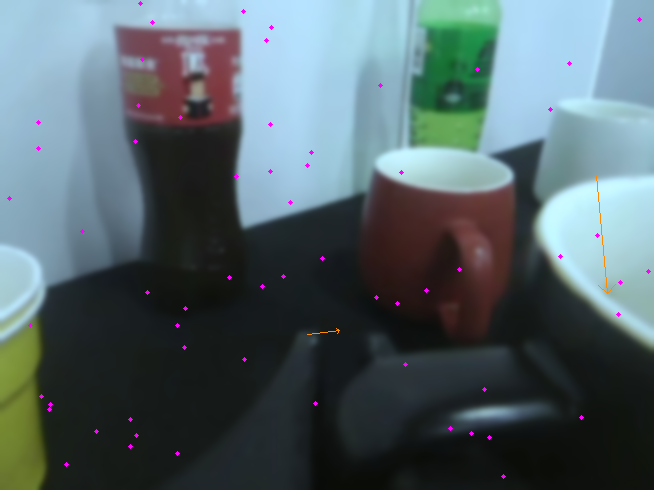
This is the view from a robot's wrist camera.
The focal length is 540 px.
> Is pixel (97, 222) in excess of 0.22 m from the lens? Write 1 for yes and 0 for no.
1
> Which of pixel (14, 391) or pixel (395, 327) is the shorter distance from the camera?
pixel (14, 391)
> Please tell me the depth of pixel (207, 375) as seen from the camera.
0.264 m
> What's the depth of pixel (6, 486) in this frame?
0.188 m
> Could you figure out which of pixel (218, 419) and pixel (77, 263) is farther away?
pixel (77, 263)
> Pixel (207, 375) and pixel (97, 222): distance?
0.145 m
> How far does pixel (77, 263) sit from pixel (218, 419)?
0.169 m
